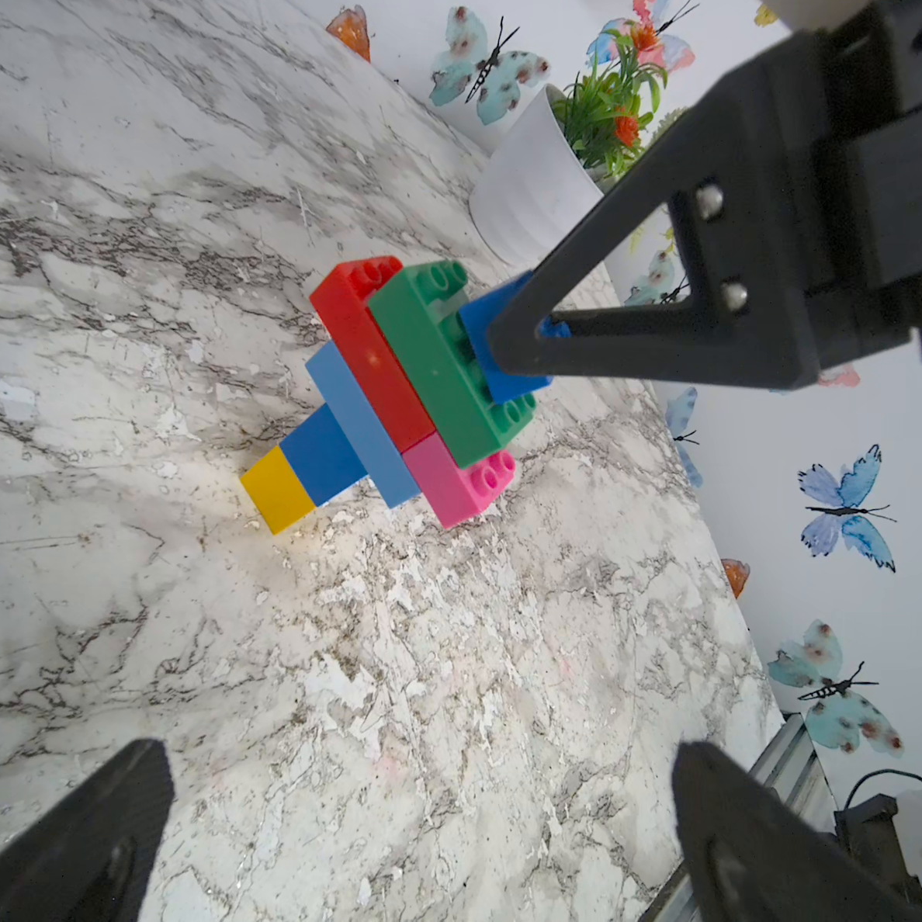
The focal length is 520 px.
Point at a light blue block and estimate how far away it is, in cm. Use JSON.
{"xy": [355, 412], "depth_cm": 18.0}
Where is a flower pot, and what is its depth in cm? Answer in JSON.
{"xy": [535, 192], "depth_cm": 50.0}
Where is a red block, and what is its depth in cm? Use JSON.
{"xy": [344, 292], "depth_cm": 16.2}
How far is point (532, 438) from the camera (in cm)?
45.9
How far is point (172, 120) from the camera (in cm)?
30.9
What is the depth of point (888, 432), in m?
0.632
